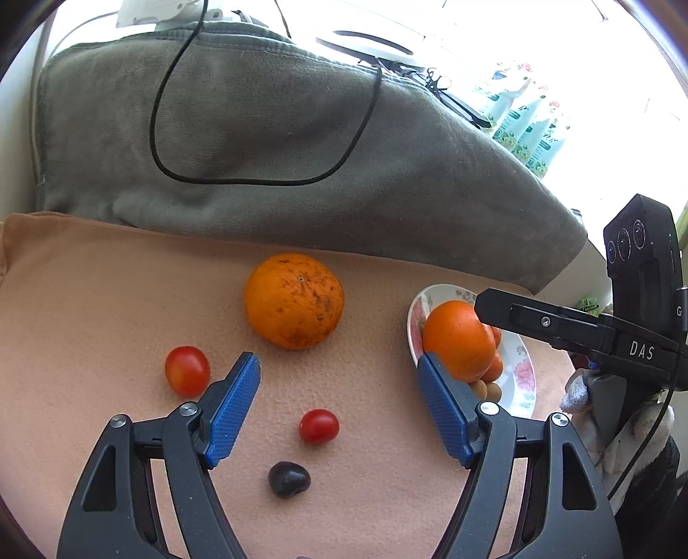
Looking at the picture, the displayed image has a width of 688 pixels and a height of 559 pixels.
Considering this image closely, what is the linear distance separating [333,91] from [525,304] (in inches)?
7.40

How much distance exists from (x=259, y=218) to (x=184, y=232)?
7.4 centimetres

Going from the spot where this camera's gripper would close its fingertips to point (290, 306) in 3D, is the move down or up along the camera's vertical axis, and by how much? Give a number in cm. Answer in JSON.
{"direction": "up", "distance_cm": 2.2}

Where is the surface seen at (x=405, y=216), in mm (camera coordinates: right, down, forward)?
(63, -65, 240)

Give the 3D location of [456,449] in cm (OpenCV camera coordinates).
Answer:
(3.6, 5.1, 6.4)

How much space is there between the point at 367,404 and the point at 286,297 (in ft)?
0.333

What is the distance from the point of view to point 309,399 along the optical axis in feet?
0.569

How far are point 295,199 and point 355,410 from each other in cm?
17.2

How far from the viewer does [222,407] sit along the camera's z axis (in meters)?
0.074

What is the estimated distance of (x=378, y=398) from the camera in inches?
7.58

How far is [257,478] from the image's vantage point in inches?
4.86

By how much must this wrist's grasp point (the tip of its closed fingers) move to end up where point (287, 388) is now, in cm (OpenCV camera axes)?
(-3.6, 3.7, 4.3)

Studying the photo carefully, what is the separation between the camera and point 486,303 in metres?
0.119

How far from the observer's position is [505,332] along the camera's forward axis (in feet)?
0.889

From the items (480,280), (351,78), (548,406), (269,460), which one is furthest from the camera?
(480,280)

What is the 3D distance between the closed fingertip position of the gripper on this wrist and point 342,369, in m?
0.075

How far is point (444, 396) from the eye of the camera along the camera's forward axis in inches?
3.19

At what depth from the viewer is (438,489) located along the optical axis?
14.6cm

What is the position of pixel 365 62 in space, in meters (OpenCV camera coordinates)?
(0.044, -0.375, 0.324)

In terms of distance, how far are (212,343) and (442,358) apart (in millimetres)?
178

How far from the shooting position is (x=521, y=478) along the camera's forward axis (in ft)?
0.529

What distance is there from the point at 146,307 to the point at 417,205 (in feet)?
0.822

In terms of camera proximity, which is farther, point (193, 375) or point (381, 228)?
point (381, 228)

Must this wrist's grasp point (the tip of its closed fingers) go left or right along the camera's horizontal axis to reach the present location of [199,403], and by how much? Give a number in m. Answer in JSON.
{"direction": "left", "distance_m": 0.047}

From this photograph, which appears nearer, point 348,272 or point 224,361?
point 224,361

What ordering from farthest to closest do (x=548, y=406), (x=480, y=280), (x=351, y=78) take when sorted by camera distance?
(x=480, y=280) → (x=548, y=406) → (x=351, y=78)

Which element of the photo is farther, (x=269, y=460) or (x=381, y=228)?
(x=381, y=228)
